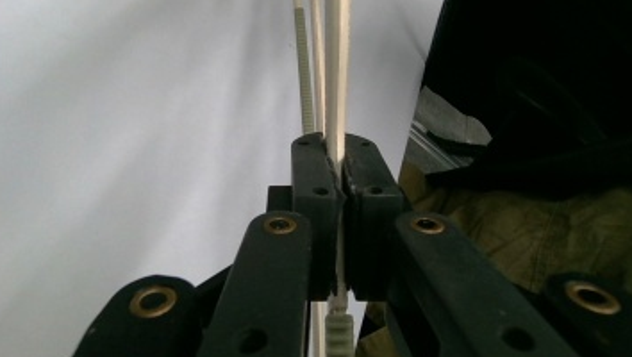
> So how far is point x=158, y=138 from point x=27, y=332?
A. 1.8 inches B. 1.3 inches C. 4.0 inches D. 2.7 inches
C. 4.0 inches
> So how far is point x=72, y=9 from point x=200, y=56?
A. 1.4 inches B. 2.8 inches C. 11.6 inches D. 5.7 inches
B. 2.8 inches
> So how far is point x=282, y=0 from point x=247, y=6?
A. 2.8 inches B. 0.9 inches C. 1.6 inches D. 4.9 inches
C. 1.6 inches
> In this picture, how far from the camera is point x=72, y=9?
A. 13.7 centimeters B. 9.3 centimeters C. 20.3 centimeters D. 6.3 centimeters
C. 20.3 centimeters
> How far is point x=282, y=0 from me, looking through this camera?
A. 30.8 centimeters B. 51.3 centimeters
A. 30.8 centimeters
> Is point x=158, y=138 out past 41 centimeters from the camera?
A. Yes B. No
B. No
